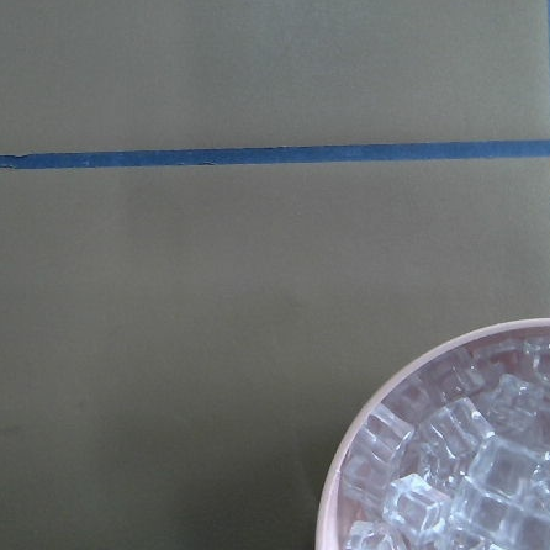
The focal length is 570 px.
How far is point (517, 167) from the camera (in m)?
0.339
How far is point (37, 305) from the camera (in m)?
0.365
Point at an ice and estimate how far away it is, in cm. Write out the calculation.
Position in the image: (414, 507)
Endpoints: (398, 528), (433, 488)
Size in pixels = √((433 − 398)² + (528 − 488)²) = 53 px
True size ≈ 2.6 cm
Distance = focal length × true size / size in pixels = 570 × 2.6 / 53 = 28.0 cm
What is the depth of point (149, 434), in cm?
35.1
